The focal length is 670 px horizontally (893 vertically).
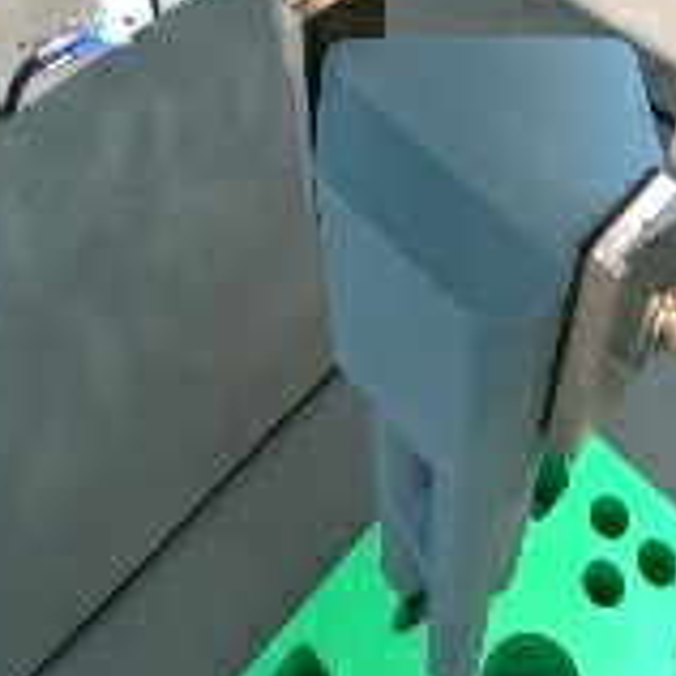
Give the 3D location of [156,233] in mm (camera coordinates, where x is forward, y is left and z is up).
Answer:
(376, 96, 41)

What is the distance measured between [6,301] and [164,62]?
116 millimetres

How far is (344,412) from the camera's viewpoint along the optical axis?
0.479 m

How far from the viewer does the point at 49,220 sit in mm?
338

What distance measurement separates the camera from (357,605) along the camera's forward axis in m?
0.348

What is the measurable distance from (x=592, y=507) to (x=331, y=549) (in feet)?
0.535

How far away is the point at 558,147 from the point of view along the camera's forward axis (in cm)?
13.2

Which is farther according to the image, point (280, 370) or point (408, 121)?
point (280, 370)

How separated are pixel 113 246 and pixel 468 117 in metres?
0.265

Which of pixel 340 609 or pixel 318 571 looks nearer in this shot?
pixel 340 609

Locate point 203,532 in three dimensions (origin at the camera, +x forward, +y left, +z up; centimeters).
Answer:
(44.4, 8.8, -9.6)

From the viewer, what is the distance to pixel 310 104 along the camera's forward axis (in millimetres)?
155

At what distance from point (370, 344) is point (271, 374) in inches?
12.13

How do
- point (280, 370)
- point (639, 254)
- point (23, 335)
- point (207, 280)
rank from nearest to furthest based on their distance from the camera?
1. point (639, 254)
2. point (23, 335)
3. point (207, 280)
4. point (280, 370)

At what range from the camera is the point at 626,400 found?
450 millimetres

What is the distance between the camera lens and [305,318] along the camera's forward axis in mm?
468

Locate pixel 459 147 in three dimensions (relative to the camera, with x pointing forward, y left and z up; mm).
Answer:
(134, -24, 28)

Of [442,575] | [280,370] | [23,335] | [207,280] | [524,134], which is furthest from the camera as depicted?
[280,370]

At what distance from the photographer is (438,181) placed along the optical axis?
132 millimetres

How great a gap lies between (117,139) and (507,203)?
267mm

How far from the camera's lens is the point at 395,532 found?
226 mm

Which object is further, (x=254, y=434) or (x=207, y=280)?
(x=254, y=434)

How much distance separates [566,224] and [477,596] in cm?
10.0
